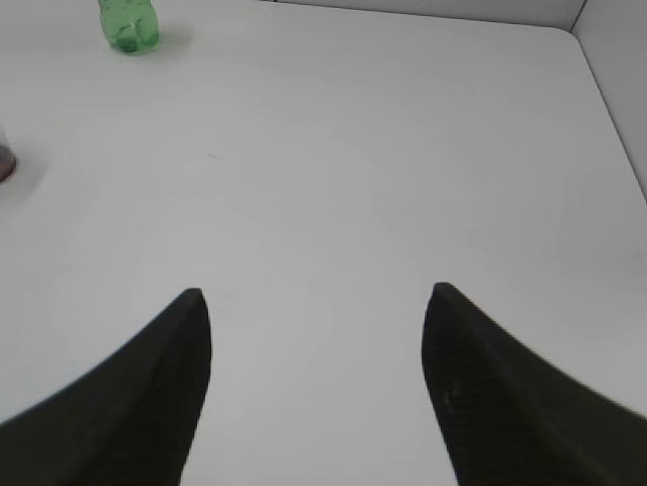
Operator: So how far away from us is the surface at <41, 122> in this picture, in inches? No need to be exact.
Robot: 19 inches
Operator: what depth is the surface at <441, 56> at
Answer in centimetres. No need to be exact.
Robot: 59 centimetres
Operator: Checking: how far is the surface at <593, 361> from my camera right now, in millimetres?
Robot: 360 millimetres
